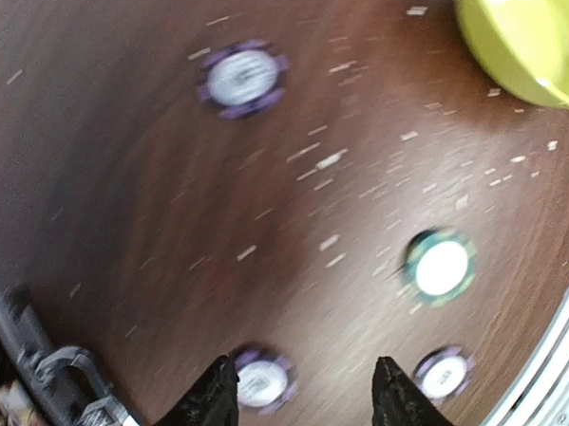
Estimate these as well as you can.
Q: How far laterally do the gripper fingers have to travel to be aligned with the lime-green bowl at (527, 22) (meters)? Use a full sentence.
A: The left/right displacement of the lime-green bowl at (527, 22) relative to the tool tip is 0.139 meters to the right.
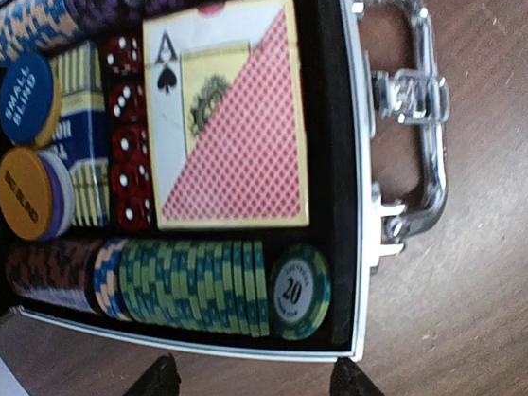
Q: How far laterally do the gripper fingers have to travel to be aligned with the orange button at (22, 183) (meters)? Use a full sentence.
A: The left/right displacement of the orange button at (22, 183) relative to the tool tip is 0.120 meters to the left.
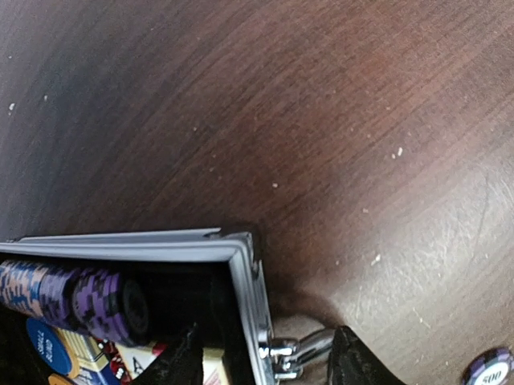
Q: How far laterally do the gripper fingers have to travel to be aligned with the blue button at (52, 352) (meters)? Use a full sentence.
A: The left/right displacement of the blue button at (52, 352) relative to the tool tip is 0.150 meters to the left.
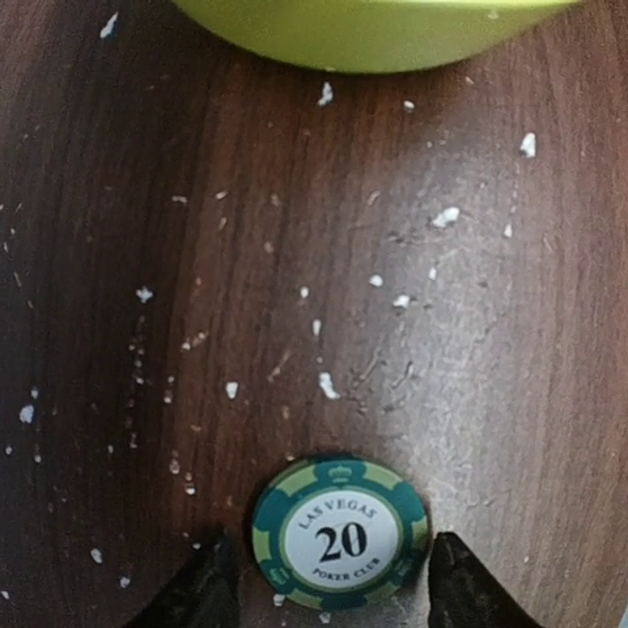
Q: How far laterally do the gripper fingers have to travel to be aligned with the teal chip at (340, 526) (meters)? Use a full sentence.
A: The left/right displacement of the teal chip at (340, 526) relative to the tool tip is 0.002 meters to the right.
